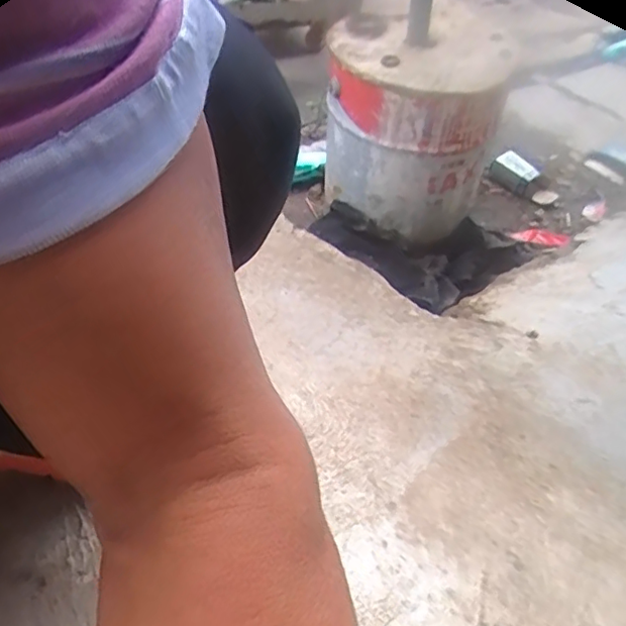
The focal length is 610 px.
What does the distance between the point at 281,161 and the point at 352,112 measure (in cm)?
72.1

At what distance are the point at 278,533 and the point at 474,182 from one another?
1018 mm

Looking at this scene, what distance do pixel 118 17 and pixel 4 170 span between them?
0.181 ft

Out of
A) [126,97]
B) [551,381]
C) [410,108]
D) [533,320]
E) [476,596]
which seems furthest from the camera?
[410,108]

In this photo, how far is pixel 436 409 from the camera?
627mm

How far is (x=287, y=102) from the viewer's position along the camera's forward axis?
290 millimetres

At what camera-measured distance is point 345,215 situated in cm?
106.3

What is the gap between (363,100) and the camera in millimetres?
960

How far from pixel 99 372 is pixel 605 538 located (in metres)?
0.489

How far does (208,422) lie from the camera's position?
0.184 metres

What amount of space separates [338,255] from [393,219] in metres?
0.208

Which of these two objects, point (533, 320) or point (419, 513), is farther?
point (533, 320)

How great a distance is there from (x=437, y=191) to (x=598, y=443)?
0.575 metres

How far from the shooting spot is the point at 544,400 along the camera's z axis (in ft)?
2.096

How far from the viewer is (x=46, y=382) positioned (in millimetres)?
172

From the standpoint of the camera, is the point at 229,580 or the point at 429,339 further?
the point at 429,339

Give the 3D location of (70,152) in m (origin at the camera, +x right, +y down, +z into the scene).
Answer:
(-0.063, -0.042, 0.160)

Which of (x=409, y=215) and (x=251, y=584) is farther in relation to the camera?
(x=409, y=215)

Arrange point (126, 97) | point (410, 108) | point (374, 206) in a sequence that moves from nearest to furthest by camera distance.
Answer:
point (126, 97) < point (410, 108) < point (374, 206)

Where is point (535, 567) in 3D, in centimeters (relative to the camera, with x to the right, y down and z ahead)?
(17.7, 20.3, 48.7)

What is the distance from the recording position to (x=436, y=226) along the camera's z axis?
3.591 ft

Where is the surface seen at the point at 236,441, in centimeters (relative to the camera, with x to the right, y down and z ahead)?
(-2.3, 4.0, 18.8)

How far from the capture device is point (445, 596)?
46.0cm
